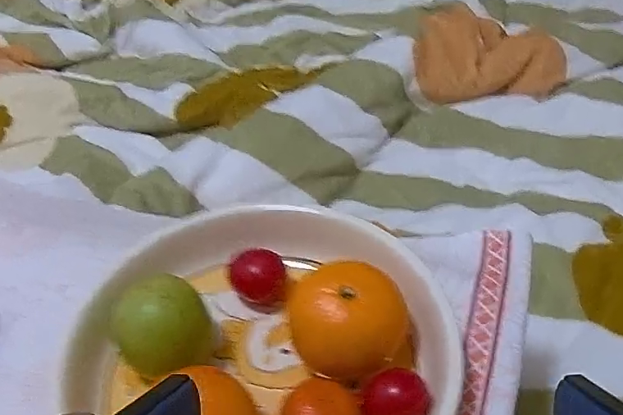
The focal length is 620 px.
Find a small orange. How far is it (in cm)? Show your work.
Pixel: (347, 316)
Endpoints: (295, 349), (398, 290)
Size in the image = sqrt((398 - 295)^2 + (349 - 290)^2) = 119 px
Real size: about 5.5 cm
Distance from the camera = focal length * real size / size in the image = 620 * 5.5 / 119 = 28.7 cm
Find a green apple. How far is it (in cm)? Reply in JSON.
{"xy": [161, 327], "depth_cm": 27.5}
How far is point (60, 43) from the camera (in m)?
0.917
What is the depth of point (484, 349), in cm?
31.2
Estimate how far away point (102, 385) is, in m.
0.292
